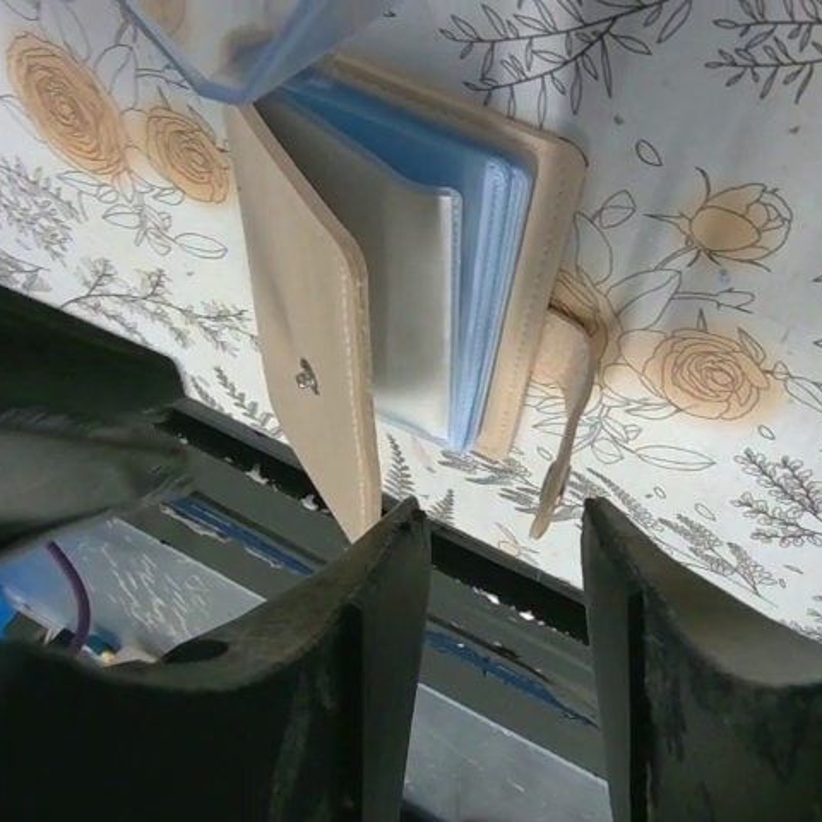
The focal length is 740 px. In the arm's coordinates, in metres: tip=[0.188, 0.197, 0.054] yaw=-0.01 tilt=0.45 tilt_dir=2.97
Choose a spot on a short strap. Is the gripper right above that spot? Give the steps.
Short strap: at (564, 367)
Going straight down, the gripper lands at: (593, 363)
Offset right in the image ≈ -0.008 m
Offset up in the image ≈ -0.004 m
Image right, in the arm's axes = (cos(yaw), sin(yaw)) = (cos(-0.01), sin(-0.01)) = (1.000, -0.010)
Image up, in the arm's axes = (-sin(yaw), cos(yaw)) = (0.010, 1.000)
Move = offset right × image right + offset up × image up = -0.008 × (1.000, -0.010) + (-0.004) × (0.010, 1.000) = (-0.008, -0.004) m
Target = tip + move = (0.188, 0.197) + (-0.008, -0.004) = (0.180, 0.193) m
Length of the move = √((-0.008)² + (-0.004)²) = 0.009 m
Lined up (within 0.02 m)? 0.009 < 0.02, so yes
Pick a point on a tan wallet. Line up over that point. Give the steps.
Tan wallet: at (307, 261)
Going straight down, the gripper lands at: (593, 363)
Offset right in the image ≈ -0.040 m
Offset up in the image ≈ 0.046 m
Image right, in the arm's axes = (cos(yaw), sin(yaw)) = (cos(-0.01), sin(-0.01)) = (1.000, -0.010)
Image up, in the arm's axes = (-sin(yaw), cos(yaw)) = (0.010, 1.000)
Move = offset right × image right + offset up × image up = -0.040 × (1.000, -0.010) + 0.046 × (0.010, 1.000) = (-0.040, 0.046) m
Target = tip + move = (0.188, 0.197) + (-0.040, 0.046) = (0.148, 0.243) m
Length of the move = √((-0.040)² + 0.046²) = 0.061 m
Lined up already (within 0.02 m)? 0.061 ≥ 0.02, so no
